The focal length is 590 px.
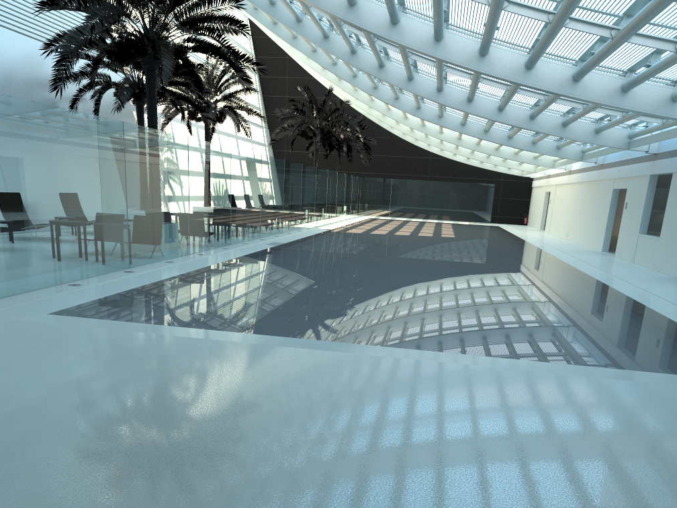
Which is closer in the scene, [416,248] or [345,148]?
[416,248]

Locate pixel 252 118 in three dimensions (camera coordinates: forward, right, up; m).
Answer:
(41.51, -5.78, 8.88)

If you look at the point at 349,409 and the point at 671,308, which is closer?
the point at 349,409

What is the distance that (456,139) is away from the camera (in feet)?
101

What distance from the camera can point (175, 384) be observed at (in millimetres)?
4913

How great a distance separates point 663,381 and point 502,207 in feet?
125

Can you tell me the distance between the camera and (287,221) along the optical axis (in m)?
23.1

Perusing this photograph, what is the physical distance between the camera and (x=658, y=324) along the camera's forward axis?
8.97 metres

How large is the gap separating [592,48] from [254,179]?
1043 centimetres

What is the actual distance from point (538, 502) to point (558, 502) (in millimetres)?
122

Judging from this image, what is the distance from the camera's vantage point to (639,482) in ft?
11.5

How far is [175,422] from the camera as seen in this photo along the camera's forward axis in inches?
160

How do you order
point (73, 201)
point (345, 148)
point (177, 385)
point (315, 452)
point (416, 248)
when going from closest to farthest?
point (315, 452)
point (177, 385)
point (73, 201)
point (416, 248)
point (345, 148)

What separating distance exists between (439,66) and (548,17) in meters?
5.66

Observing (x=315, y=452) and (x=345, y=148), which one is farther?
(x=345, y=148)

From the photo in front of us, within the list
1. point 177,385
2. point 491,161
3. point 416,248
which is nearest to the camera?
point 177,385

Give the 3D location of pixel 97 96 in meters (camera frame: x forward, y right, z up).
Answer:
(19.17, -7.41, 4.75)

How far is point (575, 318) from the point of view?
358 inches

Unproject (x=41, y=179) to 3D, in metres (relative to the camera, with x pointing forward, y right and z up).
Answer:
(8.93, -4.35, 1.07)

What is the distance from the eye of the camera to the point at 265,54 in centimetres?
4472

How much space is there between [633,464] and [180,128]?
93.2 ft

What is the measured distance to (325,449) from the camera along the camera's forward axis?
3.76m

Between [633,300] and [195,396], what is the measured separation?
949cm
